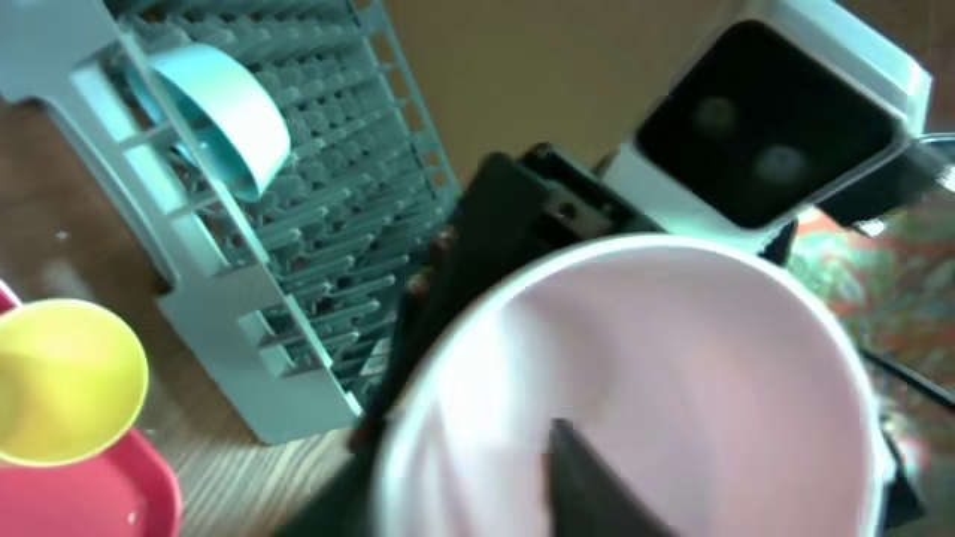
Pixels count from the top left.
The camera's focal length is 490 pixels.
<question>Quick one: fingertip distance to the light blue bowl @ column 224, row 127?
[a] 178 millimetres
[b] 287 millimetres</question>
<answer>[b]</answer>
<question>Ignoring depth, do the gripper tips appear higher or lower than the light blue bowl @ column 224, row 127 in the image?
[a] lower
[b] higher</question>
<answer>[a]</answer>
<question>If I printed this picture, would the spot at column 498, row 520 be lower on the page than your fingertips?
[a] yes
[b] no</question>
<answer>[a]</answer>
